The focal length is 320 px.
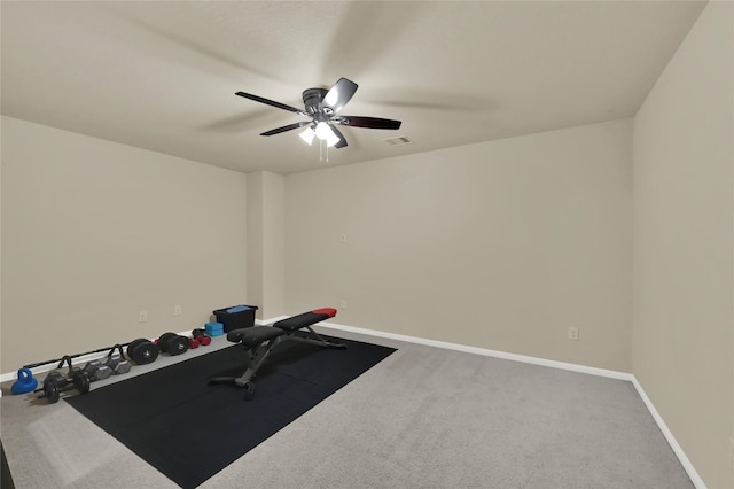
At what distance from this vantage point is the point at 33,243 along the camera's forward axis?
10.2 feet

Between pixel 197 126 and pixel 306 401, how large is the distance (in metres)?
2.68

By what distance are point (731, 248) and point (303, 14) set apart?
2220 millimetres

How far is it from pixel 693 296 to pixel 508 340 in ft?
6.41

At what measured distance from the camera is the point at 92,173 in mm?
3486

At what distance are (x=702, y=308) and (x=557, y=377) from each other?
1.67 meters

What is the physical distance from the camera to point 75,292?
3.37 metres

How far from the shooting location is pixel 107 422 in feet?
7.37

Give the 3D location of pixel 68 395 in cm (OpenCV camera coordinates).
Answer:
(-244, 123, 265)

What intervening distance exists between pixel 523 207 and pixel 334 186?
2574 millimetres

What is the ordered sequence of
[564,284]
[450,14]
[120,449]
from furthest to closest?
[564,284] → [120,449] → [450,14]

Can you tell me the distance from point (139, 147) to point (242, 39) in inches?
112

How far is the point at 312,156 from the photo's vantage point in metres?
4.21

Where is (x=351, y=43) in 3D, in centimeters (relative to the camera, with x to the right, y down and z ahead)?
(-9, -113, 182)

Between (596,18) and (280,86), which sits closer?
(596,18)

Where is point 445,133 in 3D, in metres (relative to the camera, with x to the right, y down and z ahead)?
(0.81, -1.15, 3.36)

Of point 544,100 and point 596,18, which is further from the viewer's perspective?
point 544,100

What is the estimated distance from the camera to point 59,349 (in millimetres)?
3246

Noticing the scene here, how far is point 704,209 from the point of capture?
1616mm

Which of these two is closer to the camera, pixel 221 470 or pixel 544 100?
pixel 221 470

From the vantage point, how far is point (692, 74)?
1744 mm

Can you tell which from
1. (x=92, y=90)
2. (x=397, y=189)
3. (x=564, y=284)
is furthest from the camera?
(x=397, y=189)

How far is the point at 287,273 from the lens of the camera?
5289mm
